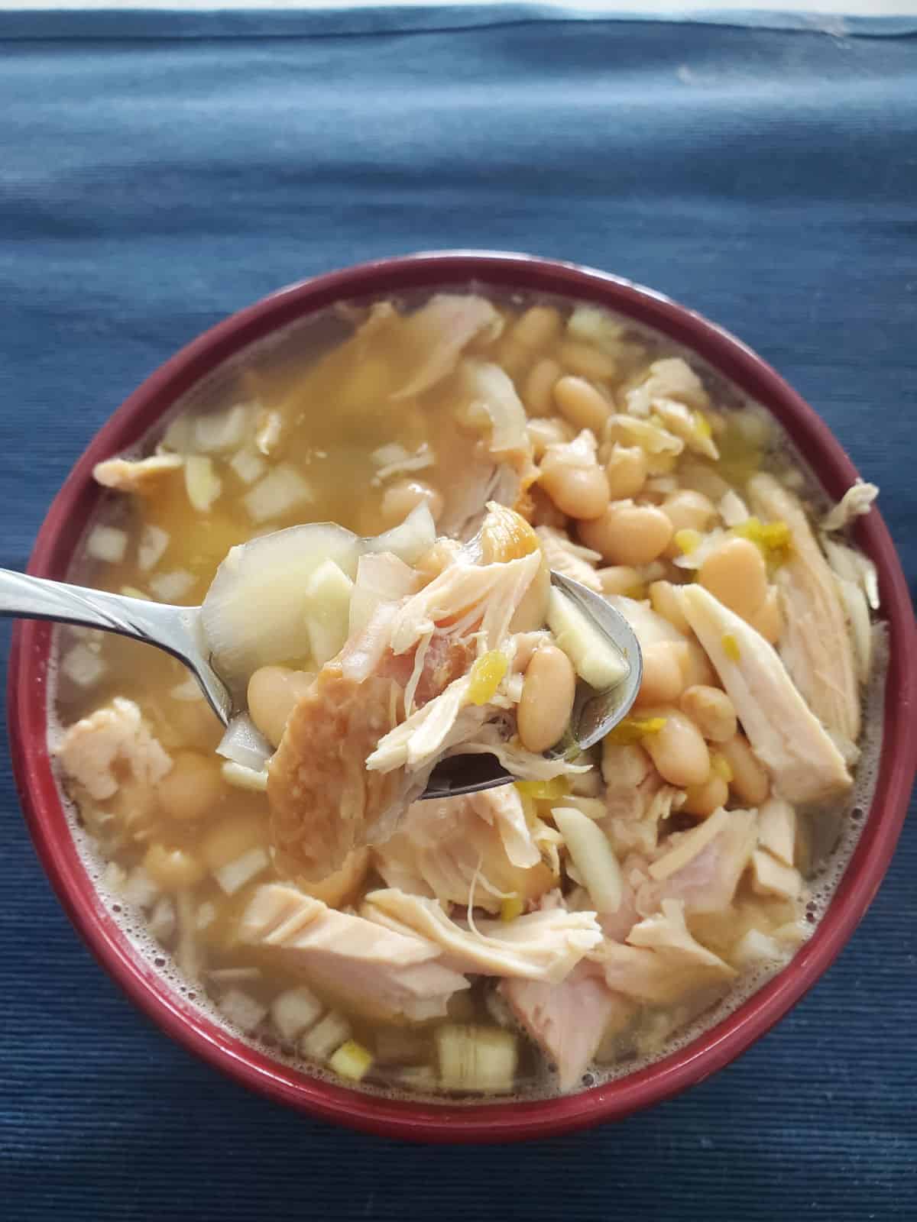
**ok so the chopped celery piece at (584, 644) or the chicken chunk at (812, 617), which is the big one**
chicken chunk

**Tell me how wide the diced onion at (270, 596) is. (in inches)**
0.7

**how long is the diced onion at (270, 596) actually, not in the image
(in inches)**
1.1

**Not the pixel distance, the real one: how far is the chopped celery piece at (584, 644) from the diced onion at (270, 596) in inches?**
2.0

